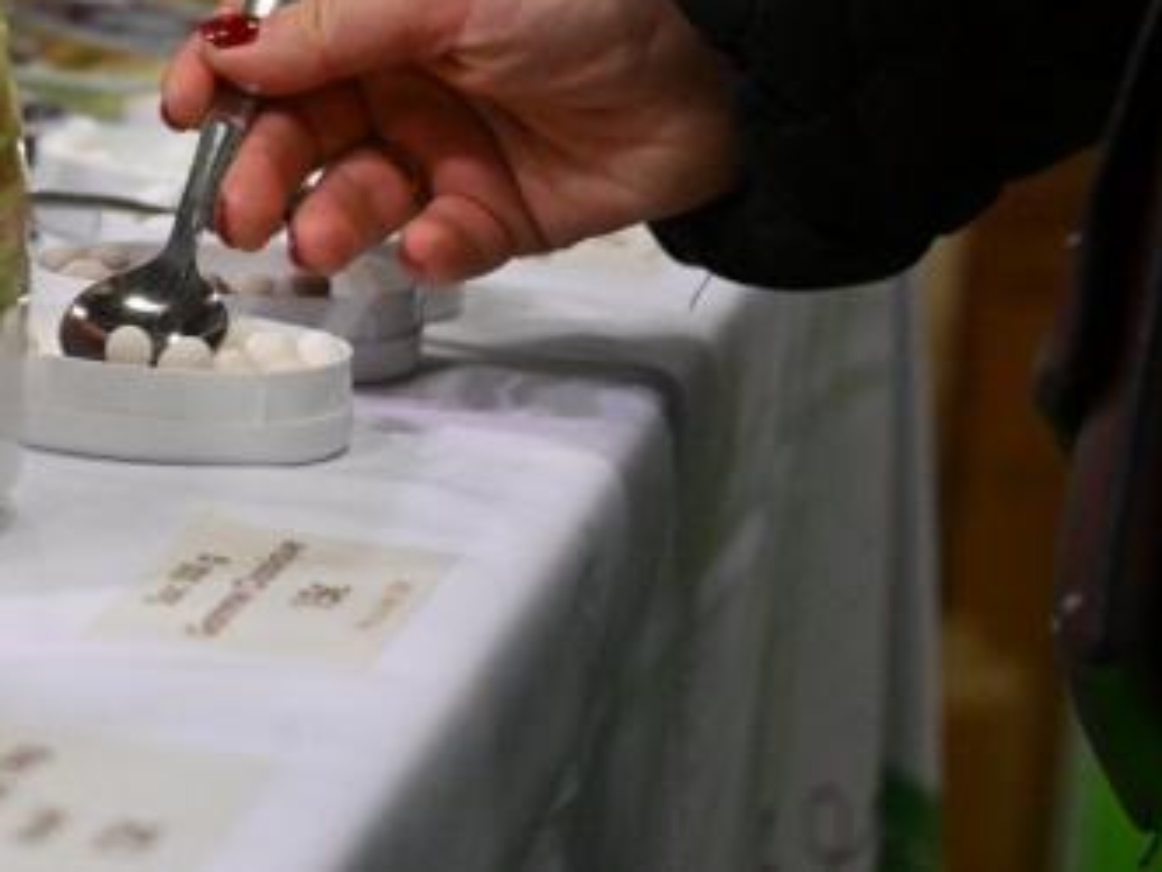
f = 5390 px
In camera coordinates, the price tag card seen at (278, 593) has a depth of 105 centimetres.
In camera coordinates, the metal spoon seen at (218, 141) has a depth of 126 centimetres.
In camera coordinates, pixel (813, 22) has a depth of 124 centimetres.
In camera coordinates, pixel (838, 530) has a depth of 155 centimetres.
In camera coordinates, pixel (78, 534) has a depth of 108 centimetres.
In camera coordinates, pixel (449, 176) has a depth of 130 centimetres.
